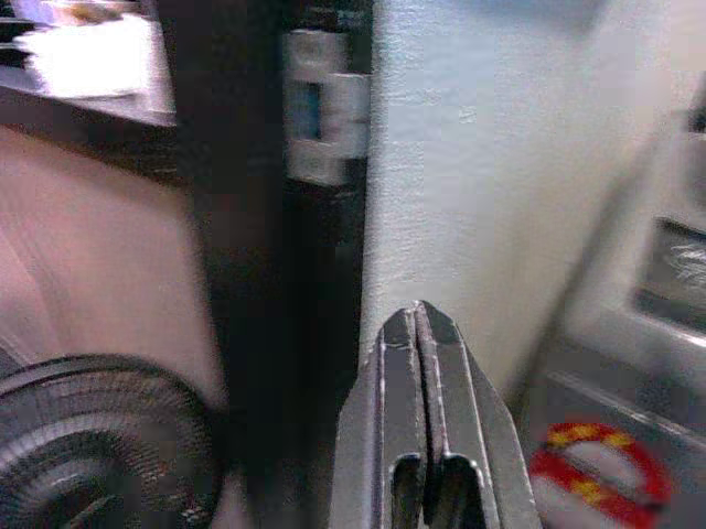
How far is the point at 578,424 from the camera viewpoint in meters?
0.274

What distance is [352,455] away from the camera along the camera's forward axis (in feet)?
0.222

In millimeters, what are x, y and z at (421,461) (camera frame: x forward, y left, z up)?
(67, -11, -30)

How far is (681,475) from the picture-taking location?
0.809ft

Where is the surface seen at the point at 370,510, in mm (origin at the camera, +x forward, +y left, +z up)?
(61, -2, -34)

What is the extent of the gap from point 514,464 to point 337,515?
28 millimetres

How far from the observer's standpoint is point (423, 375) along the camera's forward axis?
0.265ft

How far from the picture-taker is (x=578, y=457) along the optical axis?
281 mm

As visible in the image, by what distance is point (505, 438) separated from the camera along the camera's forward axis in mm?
70

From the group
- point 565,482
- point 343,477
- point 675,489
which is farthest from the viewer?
point 565,482

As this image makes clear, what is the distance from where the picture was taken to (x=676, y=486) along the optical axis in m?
0.250

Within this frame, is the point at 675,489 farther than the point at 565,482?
No

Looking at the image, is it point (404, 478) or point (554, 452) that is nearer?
point (404, 478)

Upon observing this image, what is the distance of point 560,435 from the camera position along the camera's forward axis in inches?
11.18

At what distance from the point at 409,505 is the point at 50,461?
502 millimetres

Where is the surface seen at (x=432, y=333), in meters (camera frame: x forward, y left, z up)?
(0.086, -0.016, -0.013)

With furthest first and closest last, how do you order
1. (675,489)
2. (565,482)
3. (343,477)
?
(565,482)
(675,489)
(343,477)

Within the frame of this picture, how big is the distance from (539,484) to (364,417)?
0.982 ft

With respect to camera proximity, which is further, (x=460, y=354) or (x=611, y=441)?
(x=611, y=441)

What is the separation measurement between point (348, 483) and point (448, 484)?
1.6 cm

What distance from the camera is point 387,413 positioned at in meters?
0.071

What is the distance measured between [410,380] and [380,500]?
0.022m
